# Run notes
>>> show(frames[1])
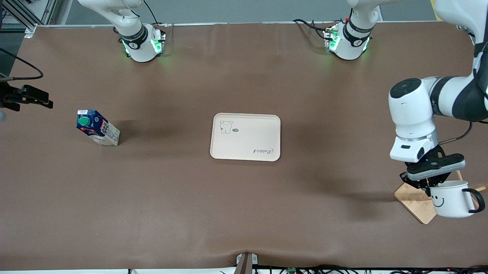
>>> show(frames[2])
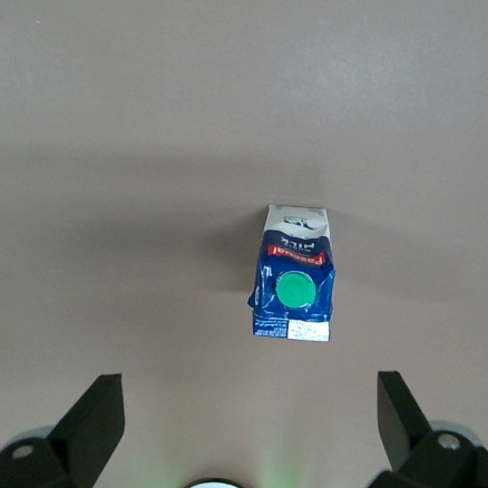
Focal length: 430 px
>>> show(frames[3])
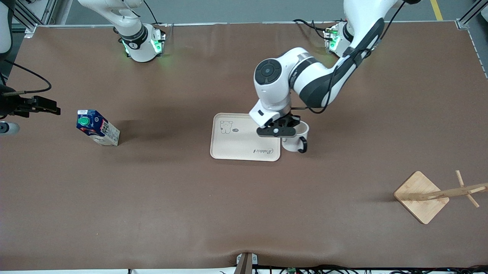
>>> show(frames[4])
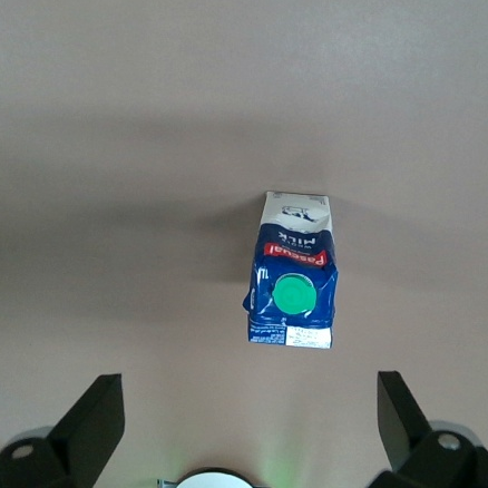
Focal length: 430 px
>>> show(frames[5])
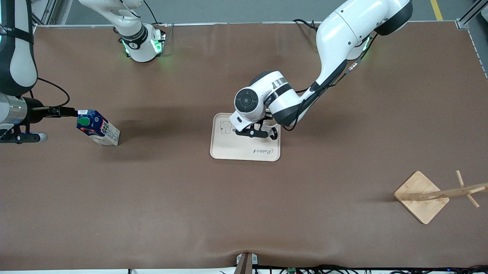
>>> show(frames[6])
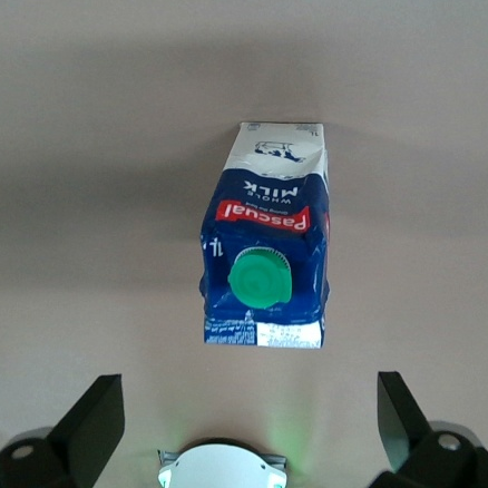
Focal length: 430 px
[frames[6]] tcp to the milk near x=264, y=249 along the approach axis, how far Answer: 7 cm.
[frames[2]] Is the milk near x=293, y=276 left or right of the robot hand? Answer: Right.
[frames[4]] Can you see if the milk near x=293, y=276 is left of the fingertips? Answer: No.
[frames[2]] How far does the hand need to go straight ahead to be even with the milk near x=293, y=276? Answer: 22 cm.
